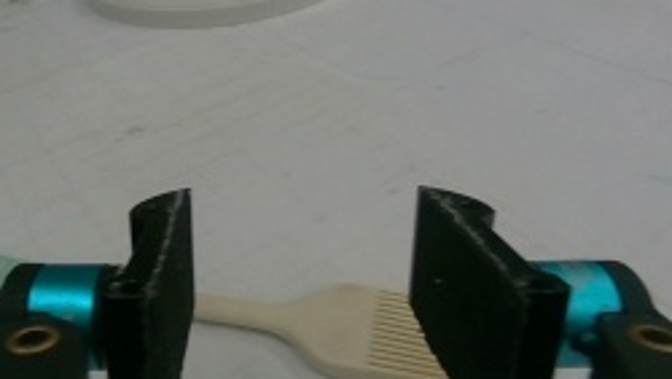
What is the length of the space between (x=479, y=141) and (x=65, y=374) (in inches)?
8.85

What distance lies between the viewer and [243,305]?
7.31 inches

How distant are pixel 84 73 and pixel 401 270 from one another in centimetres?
22.3

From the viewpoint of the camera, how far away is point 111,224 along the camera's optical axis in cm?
21.8

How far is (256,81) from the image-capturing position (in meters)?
0.306

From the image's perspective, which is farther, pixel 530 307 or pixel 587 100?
pixel 587 100

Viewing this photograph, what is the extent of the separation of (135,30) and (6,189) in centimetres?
16.3

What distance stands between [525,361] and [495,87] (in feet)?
0.778

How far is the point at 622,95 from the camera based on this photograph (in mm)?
289

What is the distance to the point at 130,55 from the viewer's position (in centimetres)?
33.6

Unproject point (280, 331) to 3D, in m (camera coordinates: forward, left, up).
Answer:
(0.178, 0.017, -0.044)

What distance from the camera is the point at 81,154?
257 millimetres

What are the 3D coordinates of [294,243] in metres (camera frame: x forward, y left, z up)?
(0.211, 0.016, -0.019)

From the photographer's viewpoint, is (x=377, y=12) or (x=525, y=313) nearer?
(x=525, y=313)

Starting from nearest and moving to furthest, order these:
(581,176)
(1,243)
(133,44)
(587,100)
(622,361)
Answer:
(622,361)
(1,243)
(581,176)
(587,100)
(133,44)

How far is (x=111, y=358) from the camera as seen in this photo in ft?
0.227

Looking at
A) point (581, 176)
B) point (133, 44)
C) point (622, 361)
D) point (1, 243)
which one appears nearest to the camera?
point (622, 361)

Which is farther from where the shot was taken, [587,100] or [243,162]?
[587,100]

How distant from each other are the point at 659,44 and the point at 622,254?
0.546ft

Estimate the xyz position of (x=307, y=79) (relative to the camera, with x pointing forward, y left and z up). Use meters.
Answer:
(0.306, 0.016, 0.057)

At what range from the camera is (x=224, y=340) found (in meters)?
0.177

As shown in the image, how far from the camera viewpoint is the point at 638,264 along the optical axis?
0.673 ft

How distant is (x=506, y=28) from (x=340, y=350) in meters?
0.243
